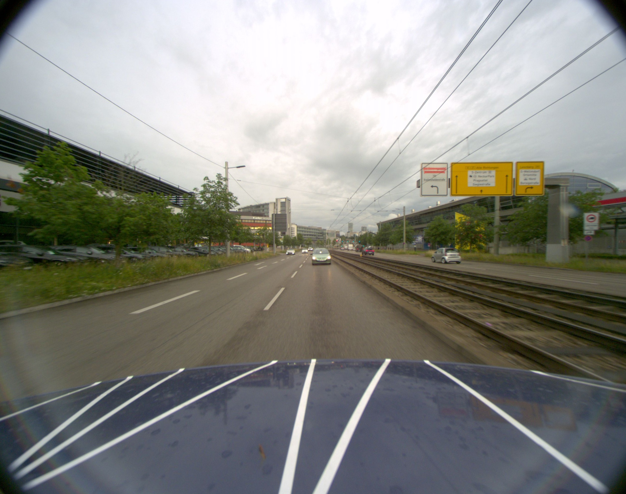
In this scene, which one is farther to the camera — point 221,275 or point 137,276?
point 221,275

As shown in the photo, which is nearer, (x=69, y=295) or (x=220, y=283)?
(x=69, y=295)

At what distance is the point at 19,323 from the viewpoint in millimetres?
5685

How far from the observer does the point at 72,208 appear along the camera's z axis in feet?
29.6

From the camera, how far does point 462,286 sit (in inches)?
348

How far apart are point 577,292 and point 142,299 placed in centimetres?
1471

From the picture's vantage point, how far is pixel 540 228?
22123 millimetres

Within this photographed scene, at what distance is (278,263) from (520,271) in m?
20.5

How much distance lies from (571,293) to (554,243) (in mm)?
16467

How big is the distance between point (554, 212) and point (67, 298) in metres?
31.0

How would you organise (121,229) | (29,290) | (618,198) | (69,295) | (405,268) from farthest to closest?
(618,198), (405,268), (121,229), (69,295), (29,290)

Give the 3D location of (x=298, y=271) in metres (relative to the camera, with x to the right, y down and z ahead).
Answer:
(-1.11, 1.55, 15.29)

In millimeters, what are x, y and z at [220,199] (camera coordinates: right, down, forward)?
(-8007, -4251, 18873)

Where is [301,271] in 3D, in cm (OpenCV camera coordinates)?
(-88, 154, 1513)

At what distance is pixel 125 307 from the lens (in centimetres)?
691

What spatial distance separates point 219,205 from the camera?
19.0 m

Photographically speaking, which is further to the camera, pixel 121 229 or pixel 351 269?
pixel 351 269

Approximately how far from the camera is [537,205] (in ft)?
70.8

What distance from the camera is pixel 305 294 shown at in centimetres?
796

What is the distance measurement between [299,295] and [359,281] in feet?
10.6

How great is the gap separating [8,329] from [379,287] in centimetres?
1060

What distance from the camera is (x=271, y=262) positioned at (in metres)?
26.9

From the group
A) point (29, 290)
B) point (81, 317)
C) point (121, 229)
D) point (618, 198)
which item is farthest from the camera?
point (618, 198)
